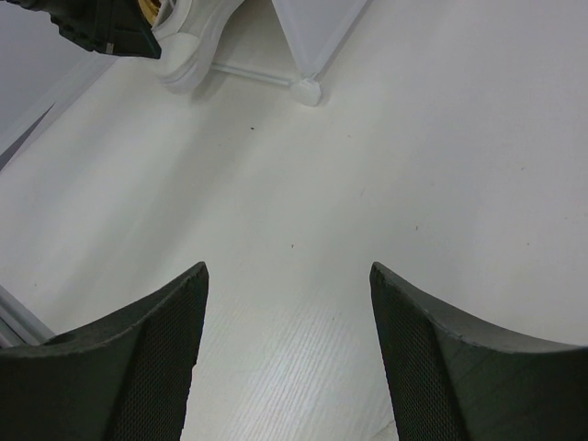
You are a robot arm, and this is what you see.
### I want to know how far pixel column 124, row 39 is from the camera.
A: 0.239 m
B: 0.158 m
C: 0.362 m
C

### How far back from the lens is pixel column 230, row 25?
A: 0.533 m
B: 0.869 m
A

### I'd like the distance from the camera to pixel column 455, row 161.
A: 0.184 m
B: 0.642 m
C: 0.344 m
C

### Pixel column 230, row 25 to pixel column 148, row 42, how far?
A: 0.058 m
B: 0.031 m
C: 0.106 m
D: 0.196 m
D

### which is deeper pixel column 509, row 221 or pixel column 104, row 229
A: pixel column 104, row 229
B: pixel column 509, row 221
A

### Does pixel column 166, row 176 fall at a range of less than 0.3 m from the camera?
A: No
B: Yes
A

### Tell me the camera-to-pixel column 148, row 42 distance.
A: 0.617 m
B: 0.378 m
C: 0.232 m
B

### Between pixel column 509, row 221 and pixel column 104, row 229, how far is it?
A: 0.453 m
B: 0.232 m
A

